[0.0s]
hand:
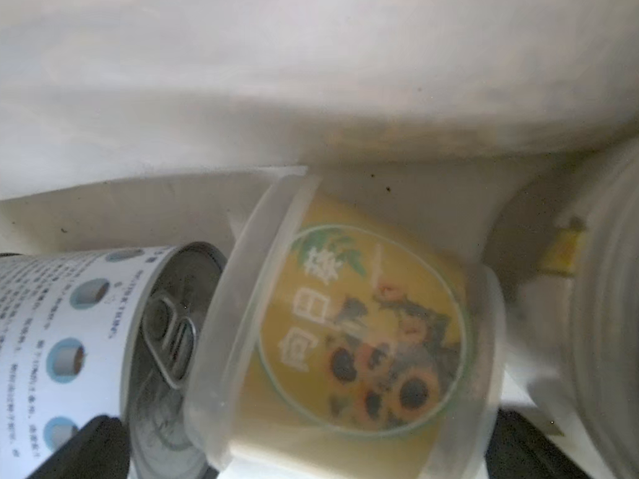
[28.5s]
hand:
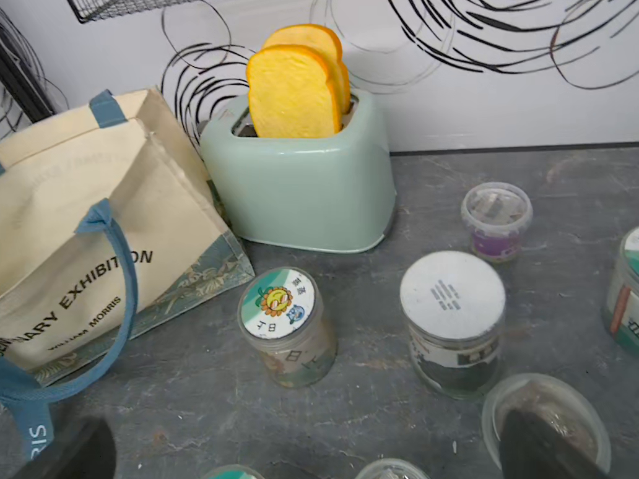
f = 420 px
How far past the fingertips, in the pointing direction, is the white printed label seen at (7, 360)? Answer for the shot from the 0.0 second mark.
Estimated 1.3 centimeters.

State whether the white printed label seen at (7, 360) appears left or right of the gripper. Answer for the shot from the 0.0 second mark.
My answer: left.

